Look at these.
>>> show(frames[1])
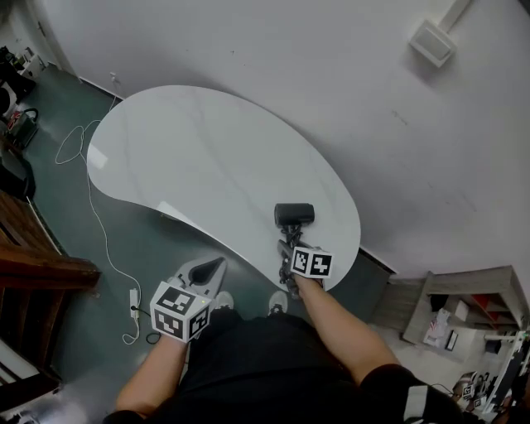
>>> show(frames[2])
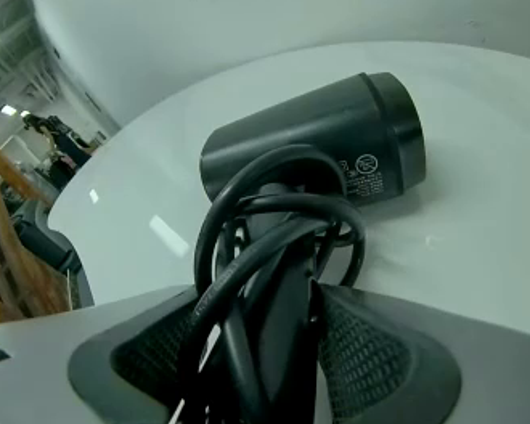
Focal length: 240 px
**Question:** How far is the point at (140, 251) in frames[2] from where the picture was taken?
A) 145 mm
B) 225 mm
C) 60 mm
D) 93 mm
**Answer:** B)

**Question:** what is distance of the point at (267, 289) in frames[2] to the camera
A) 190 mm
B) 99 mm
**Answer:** B)

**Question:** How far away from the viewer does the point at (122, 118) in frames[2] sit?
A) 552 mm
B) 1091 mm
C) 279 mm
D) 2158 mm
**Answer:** D)

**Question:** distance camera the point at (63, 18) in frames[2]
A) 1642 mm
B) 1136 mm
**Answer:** B)

